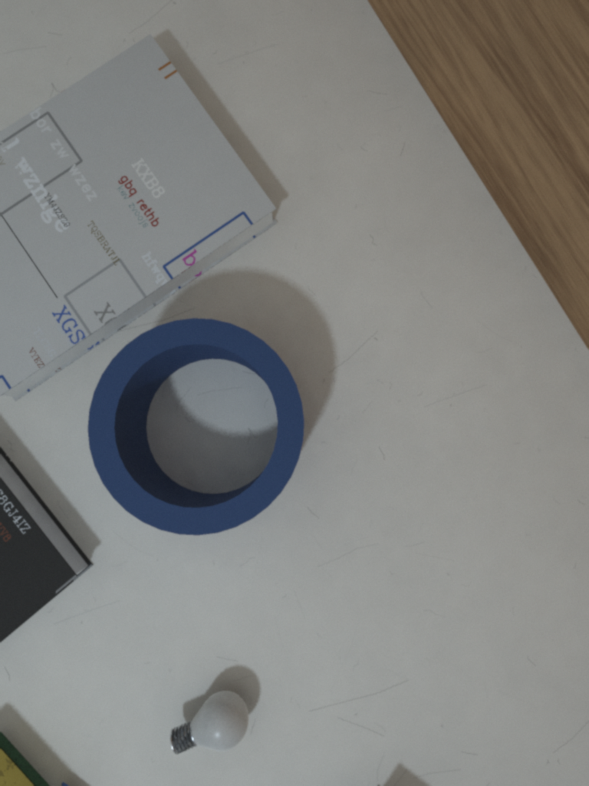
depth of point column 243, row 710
24.2 cm
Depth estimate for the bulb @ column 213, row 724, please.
23.4 cm
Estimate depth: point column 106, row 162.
26.1 cm
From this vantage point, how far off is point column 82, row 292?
25.6 cm
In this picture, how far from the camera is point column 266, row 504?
21.9 cm
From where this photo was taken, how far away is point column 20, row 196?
26.0 cm
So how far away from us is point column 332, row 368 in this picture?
27.2 cm
